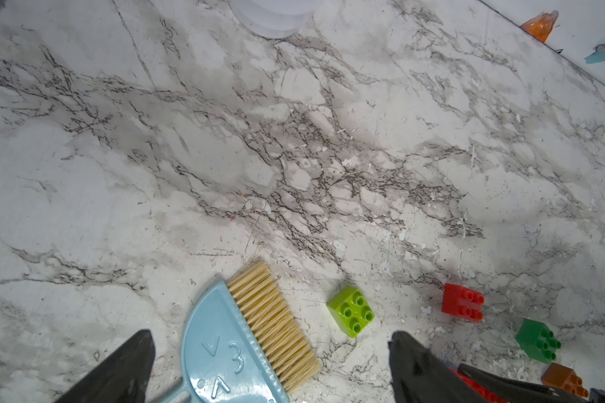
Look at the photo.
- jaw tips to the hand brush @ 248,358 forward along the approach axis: 7.2 cm
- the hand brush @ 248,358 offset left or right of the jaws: left 1.9 cm
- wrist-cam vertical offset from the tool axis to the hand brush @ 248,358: down 12.5 cm
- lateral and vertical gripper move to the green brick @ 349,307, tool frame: right 7.5 cm, down 9.7 cm
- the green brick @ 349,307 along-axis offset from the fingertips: 10.0 cm
